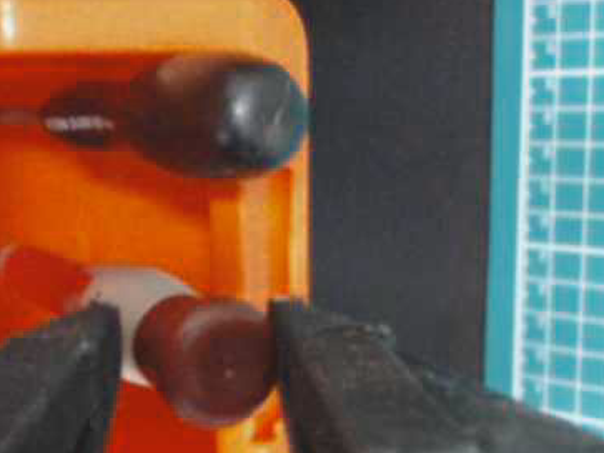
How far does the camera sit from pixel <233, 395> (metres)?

Approx. 0.151 m.

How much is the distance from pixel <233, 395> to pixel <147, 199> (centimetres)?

Approx. 9.4 cm.

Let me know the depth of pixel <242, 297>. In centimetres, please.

Approx. 18.3 cm.

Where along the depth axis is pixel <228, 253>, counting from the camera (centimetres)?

Approx. 18.5 cm.

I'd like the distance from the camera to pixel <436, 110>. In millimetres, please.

Approx. 336 mm.

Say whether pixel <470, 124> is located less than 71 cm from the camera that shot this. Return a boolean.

True

